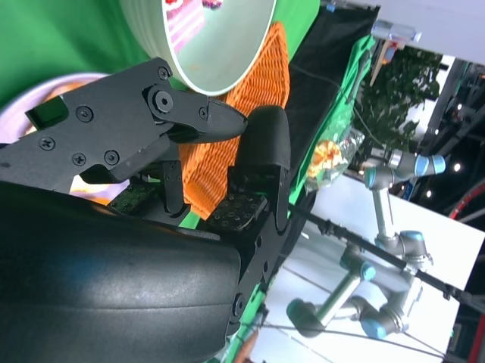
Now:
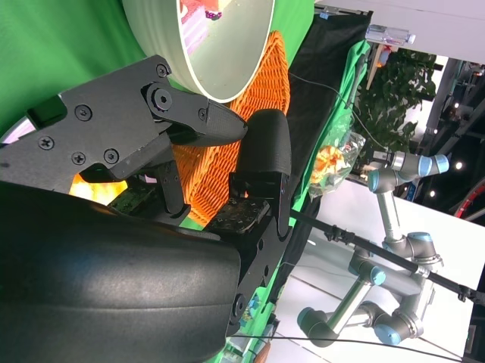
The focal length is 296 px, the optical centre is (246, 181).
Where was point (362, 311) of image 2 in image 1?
[351, 304]
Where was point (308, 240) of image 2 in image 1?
[302, 233]
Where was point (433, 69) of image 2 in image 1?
[438, 69]
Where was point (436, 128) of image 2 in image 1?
[438, 128]
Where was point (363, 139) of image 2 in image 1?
[362, 136]
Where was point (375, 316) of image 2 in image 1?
[363, 310]
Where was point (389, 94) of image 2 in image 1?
[392, 91]
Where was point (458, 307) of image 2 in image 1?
[444, 305]
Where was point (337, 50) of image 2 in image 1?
[341, 44]
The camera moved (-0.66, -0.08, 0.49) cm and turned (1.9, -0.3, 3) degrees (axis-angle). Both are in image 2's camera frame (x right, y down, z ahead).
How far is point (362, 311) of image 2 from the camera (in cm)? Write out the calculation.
Match in image 1: (351, 304)
Lens distortion: small
Without the rotation = (351, 304) rotated by (-1.9, 0.3, -3) degrees = (361, 310)
Shift in x = 361 - 362 = -1 px, too small to triangulate
Depth ~ 137.9 cm
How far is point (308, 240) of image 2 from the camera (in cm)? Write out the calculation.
Match in image 1: (302, 233)
Lens distortion: small
Without the rotation = (302, 233) rotated by (-1.9, 0.3, -3) degrees = (307, 240)
Shift in x = 307 - 308 = -1 px, too small to triangulate
Depth ~ 149.8 cm
